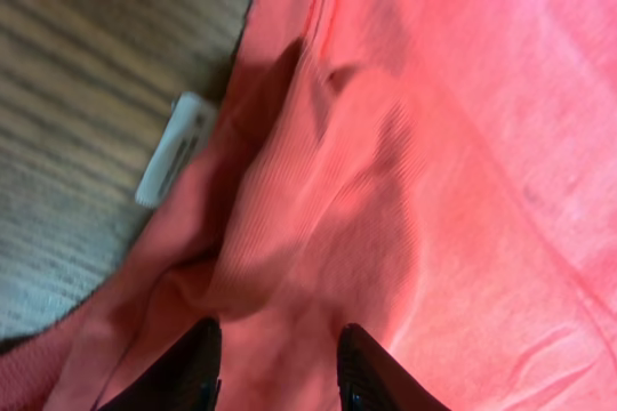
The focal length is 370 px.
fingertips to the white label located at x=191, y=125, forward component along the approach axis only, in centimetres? The white label located at x=191, y=125: 2.8 centimetres.
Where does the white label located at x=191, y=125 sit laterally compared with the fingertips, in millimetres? Probably 24 millimetres to the left.
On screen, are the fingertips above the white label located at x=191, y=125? No.
